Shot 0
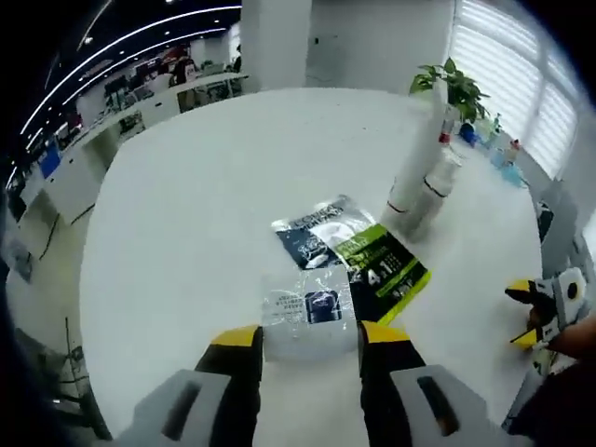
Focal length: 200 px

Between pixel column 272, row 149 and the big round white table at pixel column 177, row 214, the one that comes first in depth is the big round white table at pixel column 177, row 214.
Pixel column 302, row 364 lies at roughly 5.4 inches from the camera.
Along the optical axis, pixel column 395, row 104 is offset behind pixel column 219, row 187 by 19.6 inches.
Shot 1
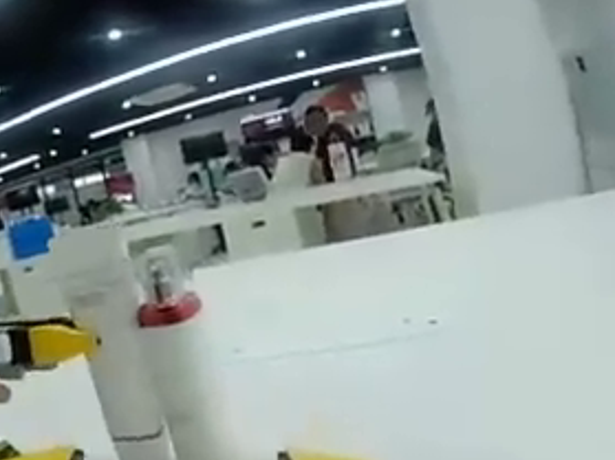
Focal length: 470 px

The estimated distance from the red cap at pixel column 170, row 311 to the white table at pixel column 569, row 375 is 12.4 inches.
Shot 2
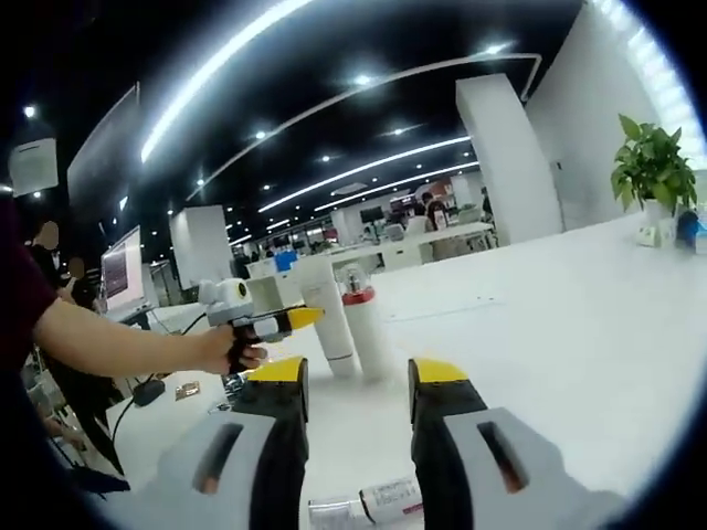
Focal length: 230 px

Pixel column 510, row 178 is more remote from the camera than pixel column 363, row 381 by 69.1 inches.
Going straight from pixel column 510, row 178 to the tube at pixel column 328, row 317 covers 103.3 inches.
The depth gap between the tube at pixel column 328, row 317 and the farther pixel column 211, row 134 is 81.9 inches.
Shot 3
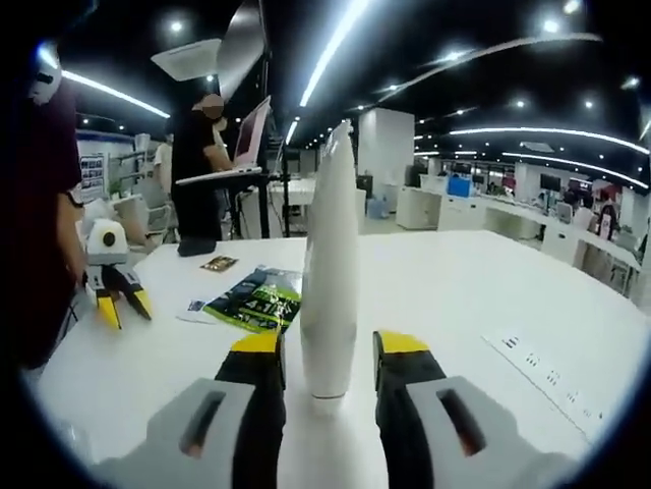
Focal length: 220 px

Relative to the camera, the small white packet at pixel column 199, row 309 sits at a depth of 9.3 inches.
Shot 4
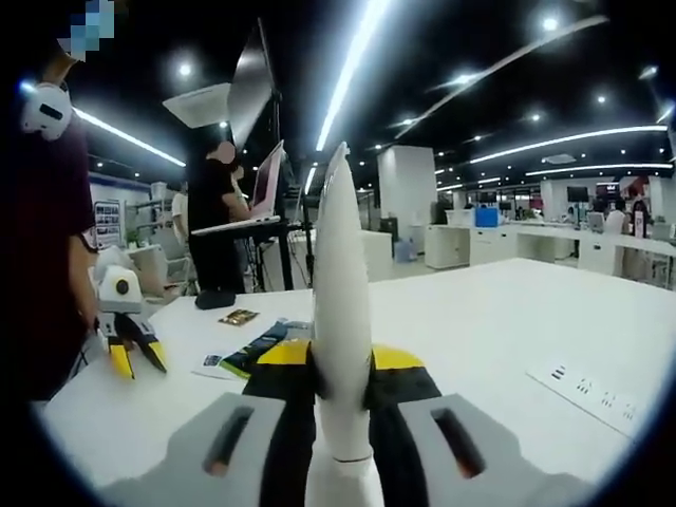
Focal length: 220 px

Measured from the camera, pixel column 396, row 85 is 99.4 inches away.
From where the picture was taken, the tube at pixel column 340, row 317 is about 3.3 inches away.
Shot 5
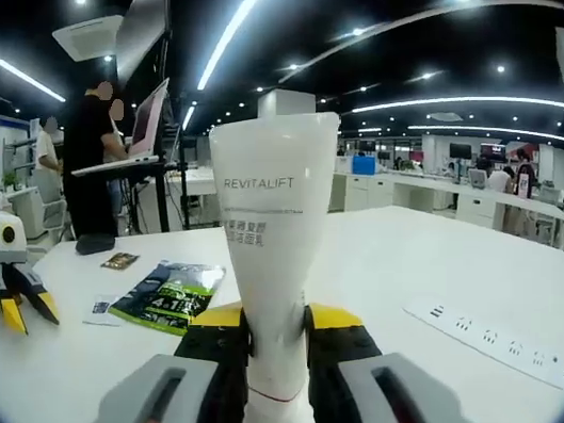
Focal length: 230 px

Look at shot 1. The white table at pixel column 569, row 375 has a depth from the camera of 12.8 inches.
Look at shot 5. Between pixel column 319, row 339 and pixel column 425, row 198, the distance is 122.1 inches.
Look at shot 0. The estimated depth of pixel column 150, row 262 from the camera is 6.9 inches.
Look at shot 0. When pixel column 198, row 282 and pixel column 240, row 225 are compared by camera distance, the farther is pixel column 240, row 225.
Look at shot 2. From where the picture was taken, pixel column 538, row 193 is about 76.6 inches away.
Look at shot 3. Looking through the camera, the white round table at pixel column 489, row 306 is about 9.8 inches away.
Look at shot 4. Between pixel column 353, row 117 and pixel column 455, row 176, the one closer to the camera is pixel column 353, row 117.
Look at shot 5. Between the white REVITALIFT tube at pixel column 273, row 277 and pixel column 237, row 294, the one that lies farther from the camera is pixel column 237, row 294.
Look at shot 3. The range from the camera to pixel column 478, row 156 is 168.4 inches.
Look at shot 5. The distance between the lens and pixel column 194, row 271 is 12.6 inches.
